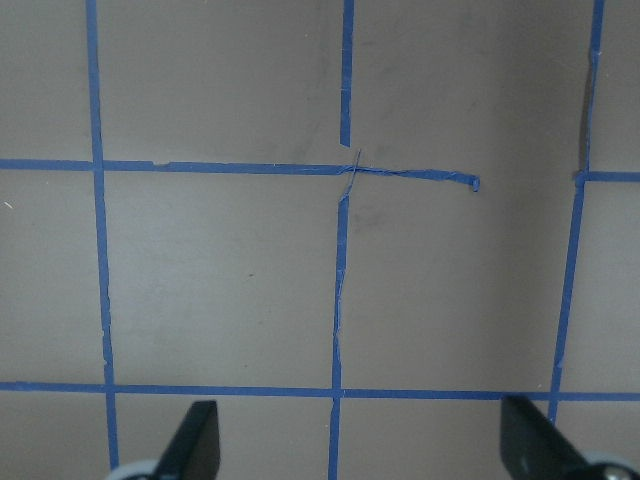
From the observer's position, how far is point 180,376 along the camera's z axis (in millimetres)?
497

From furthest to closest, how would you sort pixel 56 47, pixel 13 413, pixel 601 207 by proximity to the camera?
pixel 13 413 > pixel 601 207 > pixel 56 47

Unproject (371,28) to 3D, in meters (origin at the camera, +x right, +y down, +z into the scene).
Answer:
(0.047, -0.202, 0.438)

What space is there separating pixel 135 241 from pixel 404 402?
1.085 ft

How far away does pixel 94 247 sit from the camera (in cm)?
47.2

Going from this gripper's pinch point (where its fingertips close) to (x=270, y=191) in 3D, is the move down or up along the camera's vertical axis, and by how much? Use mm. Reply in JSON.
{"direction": "up", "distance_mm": 108}

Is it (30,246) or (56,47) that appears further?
(30,246)

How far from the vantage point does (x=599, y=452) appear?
516 mm

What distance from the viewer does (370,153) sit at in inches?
18.04

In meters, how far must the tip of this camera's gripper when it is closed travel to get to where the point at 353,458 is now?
0.399

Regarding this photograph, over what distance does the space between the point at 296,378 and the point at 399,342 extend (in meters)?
0.117

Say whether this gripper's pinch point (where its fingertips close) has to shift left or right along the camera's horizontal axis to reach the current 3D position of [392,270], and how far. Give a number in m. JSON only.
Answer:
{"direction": "right", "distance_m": 0.061}

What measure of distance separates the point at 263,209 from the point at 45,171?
0.717 ft

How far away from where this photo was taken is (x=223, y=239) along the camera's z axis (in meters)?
0.472

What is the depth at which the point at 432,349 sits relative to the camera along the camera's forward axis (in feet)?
1.620

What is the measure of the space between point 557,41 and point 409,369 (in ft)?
1.172

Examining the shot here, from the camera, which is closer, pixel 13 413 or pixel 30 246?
pixel 30 246

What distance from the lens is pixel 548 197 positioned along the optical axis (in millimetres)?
467

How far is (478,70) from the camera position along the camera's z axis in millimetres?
445

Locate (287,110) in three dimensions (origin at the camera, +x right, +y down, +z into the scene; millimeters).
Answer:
(-33, -128, 451)

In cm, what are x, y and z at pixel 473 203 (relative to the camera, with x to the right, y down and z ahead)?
(15.3, -3.9, 46.7)

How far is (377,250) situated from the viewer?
0.475 m

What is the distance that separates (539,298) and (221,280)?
332 mm

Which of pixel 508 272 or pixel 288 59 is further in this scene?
pixel 508 272

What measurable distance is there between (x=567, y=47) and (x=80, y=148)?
0.481m

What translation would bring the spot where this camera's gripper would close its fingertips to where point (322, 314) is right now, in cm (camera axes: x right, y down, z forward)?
(-1.1, 1.8, 32.6)

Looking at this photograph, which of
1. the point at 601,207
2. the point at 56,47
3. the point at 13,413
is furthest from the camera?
the point at 13,413
